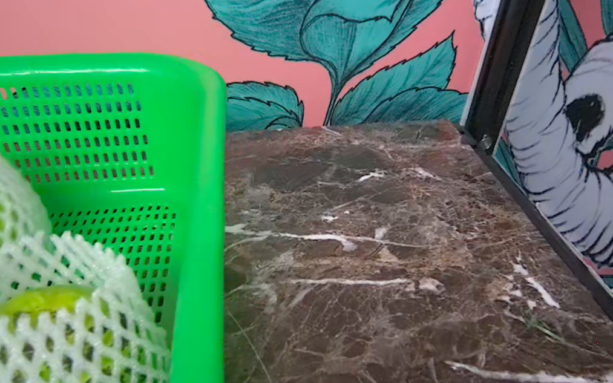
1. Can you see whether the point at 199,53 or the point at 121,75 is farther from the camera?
point at 199,53
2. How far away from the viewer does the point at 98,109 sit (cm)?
31.4
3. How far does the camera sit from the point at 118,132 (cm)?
32.0
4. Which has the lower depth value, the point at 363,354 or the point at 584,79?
point at 363,354
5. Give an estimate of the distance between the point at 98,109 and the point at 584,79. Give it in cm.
39.3
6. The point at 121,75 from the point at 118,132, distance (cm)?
4.1
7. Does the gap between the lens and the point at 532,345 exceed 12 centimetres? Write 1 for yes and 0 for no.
1
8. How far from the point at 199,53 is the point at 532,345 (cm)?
37.0
